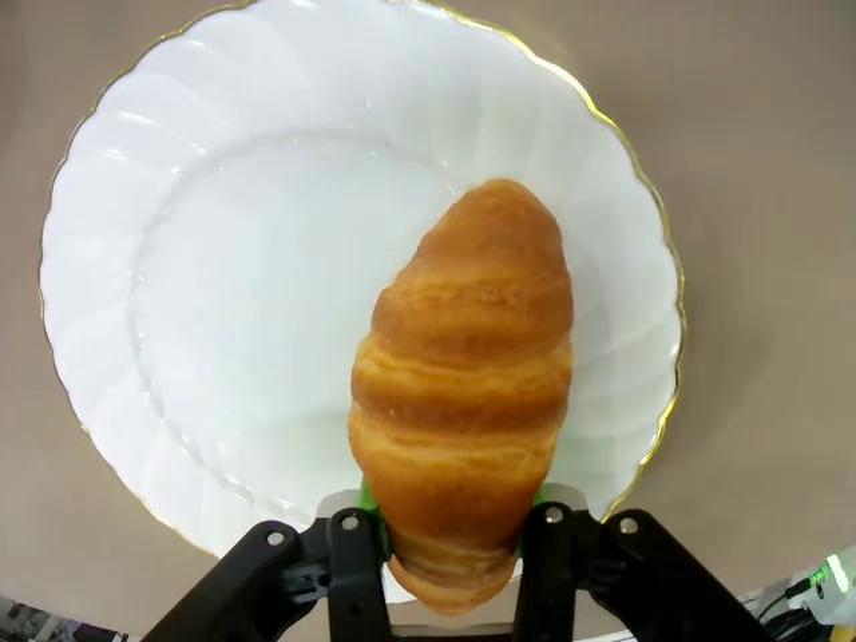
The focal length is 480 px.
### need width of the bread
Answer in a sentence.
A grasp on the bread requires a jaw opening of about 49 mm.

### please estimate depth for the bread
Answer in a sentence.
In camera coordinates, the bread has a depth of 101 mm.

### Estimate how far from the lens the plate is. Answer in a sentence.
The plate is at a depth of 134 mm.

